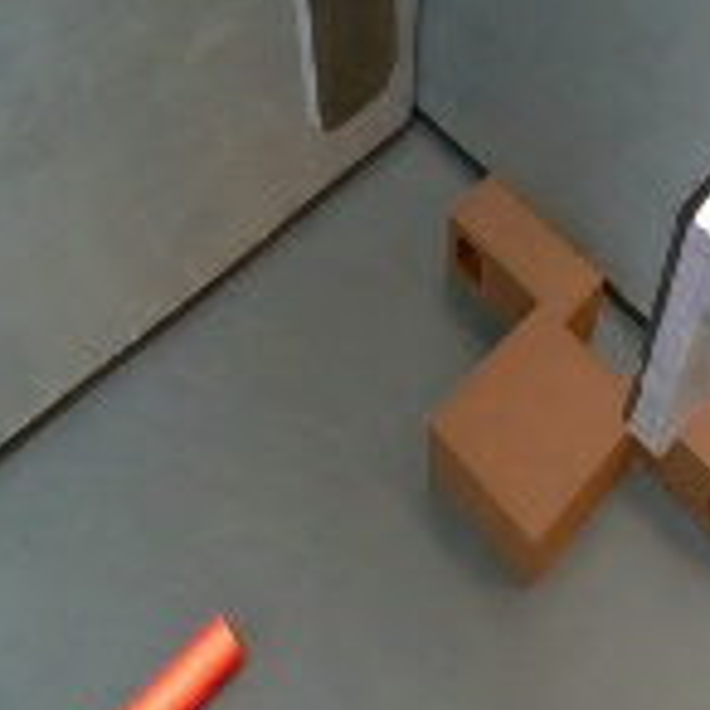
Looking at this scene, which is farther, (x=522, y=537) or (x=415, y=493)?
(x=415, y=493)

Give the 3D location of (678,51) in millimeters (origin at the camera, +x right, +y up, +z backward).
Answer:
(155, 110, -351)

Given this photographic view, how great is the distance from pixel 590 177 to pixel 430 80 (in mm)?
109

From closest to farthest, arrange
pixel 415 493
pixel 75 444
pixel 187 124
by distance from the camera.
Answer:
pixel 415 493
pixel 75 444
pixel 187 124

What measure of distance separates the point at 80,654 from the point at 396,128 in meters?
0.259

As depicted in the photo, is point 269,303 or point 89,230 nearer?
point 89,230

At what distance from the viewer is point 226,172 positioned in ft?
1.282

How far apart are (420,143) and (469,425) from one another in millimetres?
171

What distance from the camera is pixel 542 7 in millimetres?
395

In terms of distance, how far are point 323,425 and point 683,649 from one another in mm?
169

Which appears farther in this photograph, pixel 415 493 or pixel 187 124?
pixel 187 124

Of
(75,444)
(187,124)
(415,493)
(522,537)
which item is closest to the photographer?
(522,537)

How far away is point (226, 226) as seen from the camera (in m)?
0.392

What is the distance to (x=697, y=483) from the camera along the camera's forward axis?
0.299 meters

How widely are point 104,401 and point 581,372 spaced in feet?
0.714

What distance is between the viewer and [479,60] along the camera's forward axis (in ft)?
1.369

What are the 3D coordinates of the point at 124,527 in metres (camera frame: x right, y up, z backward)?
(-0.097, -0.055, -0.335)

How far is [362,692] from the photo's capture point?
0.953 ft

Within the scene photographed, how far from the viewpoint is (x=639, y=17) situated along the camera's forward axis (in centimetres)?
36.3

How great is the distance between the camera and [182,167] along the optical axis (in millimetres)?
382

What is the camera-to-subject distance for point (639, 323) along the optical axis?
1.190 feet

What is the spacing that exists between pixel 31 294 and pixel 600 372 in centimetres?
25.1

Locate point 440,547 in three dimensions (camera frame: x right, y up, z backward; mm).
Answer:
(36, -60, -316)
